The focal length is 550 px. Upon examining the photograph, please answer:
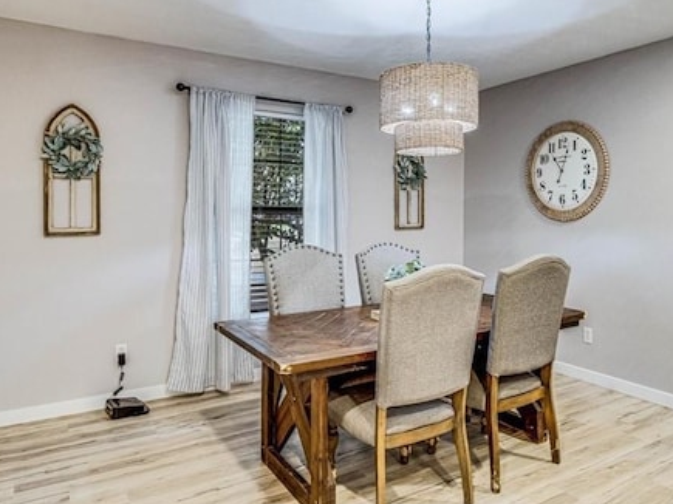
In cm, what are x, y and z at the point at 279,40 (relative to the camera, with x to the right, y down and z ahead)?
(-39, -145, 373)

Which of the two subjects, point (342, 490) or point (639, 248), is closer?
point (342, 490)

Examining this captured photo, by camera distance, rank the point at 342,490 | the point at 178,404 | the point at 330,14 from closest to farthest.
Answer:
1. the point at 342,490
2. the point at 330,14
3. the point at 178,404

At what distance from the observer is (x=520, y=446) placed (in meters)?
3.01

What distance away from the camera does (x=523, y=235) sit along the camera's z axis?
15.4ft

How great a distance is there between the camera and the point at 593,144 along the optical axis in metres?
3.96

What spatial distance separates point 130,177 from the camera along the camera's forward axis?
3.88 metres

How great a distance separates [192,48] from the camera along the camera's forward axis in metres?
3.97

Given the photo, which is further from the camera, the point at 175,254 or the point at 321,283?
the point at 175,254

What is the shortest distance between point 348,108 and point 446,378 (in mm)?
2877

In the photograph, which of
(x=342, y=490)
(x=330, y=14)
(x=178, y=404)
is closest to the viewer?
(x=342, y=490)

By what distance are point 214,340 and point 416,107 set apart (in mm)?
2353

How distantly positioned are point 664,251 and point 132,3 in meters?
3.70

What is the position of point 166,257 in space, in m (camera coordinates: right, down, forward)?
(-1.19, 0.03, 4.03)

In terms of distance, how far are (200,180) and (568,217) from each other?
2847 mm

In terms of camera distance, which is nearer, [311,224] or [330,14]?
[330,14]

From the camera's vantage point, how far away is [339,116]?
14.8 ft

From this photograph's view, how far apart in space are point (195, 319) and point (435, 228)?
240cm

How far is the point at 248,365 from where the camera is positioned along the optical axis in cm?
424

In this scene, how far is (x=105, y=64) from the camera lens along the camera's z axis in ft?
12.3

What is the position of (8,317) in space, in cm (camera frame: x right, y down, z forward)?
(-199, 39, 359)

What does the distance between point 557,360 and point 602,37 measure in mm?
2556

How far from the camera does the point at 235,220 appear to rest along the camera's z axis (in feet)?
13.8
